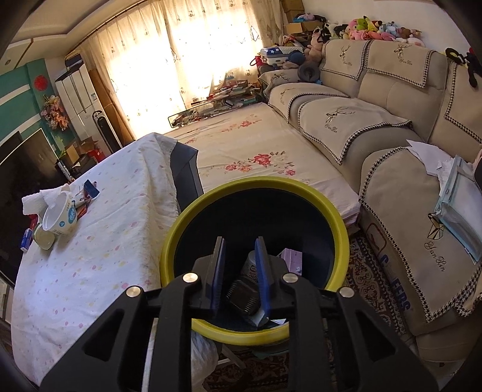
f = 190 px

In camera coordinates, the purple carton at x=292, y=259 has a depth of 0.31 m.
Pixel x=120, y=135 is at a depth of 2.25 m.
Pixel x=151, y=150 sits 0.37 m from the camera.
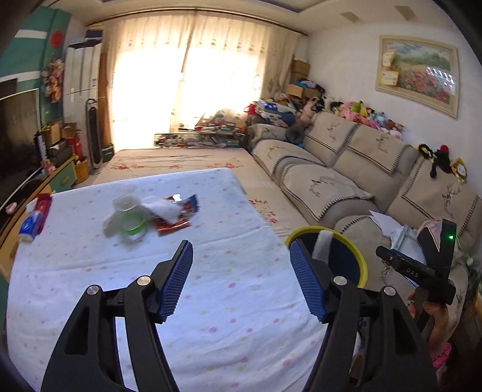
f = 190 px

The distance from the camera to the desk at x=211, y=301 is 0.23 m.
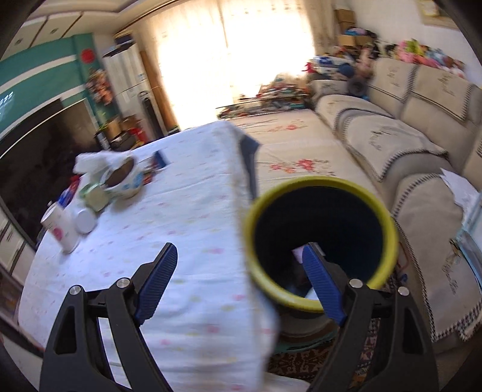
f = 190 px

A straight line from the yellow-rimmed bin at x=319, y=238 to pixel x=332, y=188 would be 0.12 m long.
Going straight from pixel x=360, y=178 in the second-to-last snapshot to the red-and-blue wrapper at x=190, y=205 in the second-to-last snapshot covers 1.52 m.
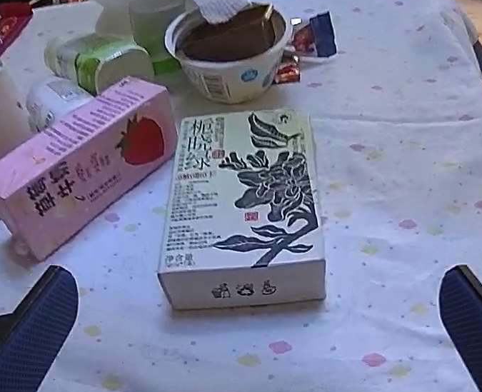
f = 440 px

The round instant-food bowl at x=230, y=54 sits 0.29 m from the camera.
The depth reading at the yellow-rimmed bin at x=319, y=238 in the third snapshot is 0.36 m.
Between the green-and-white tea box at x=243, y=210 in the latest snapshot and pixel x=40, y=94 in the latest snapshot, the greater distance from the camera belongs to pixel x=40, y=94 in the latest snapshot.
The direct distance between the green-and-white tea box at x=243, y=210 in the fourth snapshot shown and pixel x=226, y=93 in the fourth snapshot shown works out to 0.14 m.
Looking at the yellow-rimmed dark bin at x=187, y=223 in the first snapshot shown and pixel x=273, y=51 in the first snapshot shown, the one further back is pixel x=273, y=51 in the first snapshot shown.
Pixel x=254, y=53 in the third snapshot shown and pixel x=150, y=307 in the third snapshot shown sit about 2.89 m from each other.
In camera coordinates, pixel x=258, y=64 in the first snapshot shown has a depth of 2.01 m.
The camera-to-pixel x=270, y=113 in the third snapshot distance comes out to 2.23 m.
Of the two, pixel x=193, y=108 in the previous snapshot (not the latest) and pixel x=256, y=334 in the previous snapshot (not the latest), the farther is pixel x=193, y=108 in the previous snapshot (not the latest).
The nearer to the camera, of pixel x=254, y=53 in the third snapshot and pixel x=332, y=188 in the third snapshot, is pixel x=332, y=188 in the third snapshot.
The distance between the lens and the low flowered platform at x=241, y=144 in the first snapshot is 1.43 m.
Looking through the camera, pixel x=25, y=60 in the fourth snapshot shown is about 0.46 m away.
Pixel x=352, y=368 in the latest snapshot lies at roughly 0.17 m from the camera.
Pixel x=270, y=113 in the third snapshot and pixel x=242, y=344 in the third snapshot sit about 2.47 m from each other.
